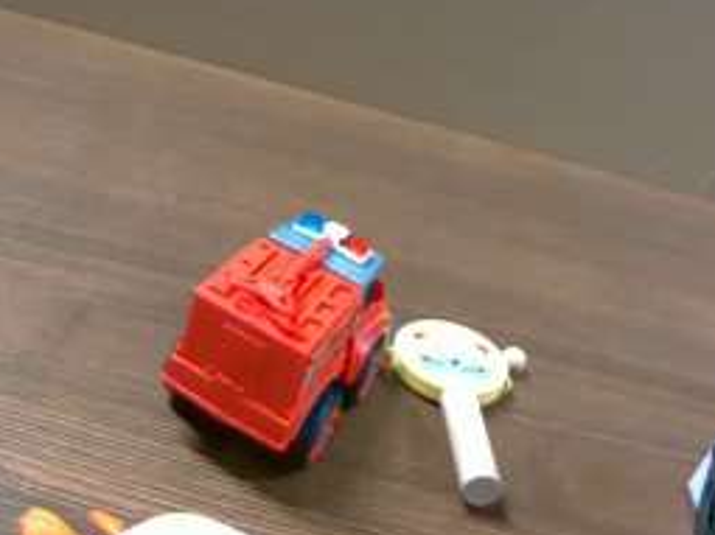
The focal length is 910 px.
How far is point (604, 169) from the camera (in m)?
0.629
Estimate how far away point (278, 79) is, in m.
0.629
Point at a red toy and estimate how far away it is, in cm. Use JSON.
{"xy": [276, 357], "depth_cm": 29.7}
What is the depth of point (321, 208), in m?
0.496
